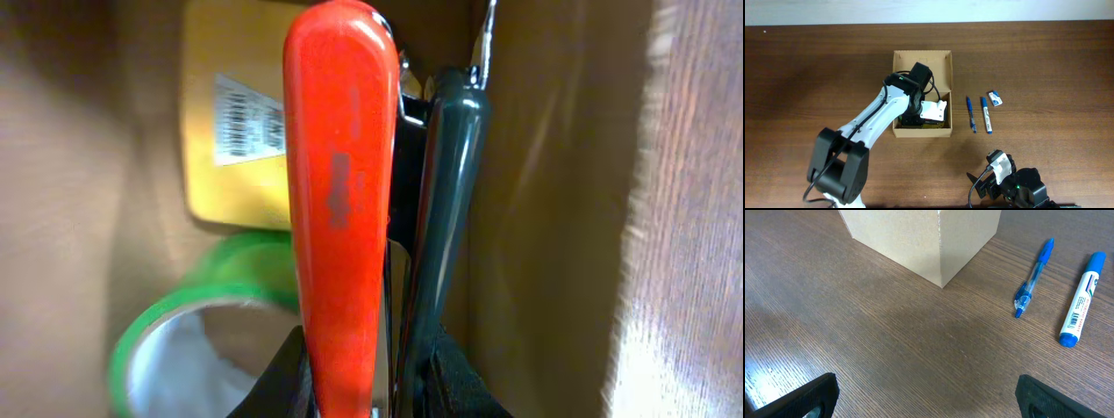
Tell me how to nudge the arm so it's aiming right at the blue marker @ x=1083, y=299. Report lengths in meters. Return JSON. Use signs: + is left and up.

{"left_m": -0.163, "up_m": 0.003}

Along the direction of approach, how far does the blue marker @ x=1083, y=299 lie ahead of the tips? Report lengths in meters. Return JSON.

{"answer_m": 0.113}

